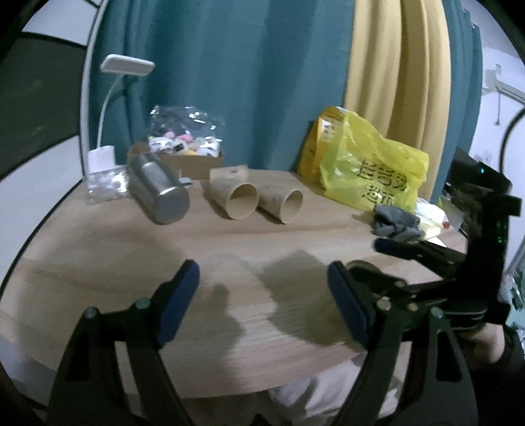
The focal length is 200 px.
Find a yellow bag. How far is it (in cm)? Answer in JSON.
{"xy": [367, 169], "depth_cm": 53.0}
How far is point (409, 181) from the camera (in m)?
0.487
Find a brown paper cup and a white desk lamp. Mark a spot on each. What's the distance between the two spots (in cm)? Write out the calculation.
Brown paper cup: at (238, 197), depth ~ 41.2 cm
White desk lamp: at (101, 159), depth ~ 40.7 cm
Difference across the image ~ 40.7 cm
Depth difference = 41.2 - 40.7 = 0.5 cm
Straight-line distance = sqrt(difference across the image**2 + depth difference**2) = sqrt(40.7**2 + 0.5**2) = 40.7 cm
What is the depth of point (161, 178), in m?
0.298
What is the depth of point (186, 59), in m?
0.410
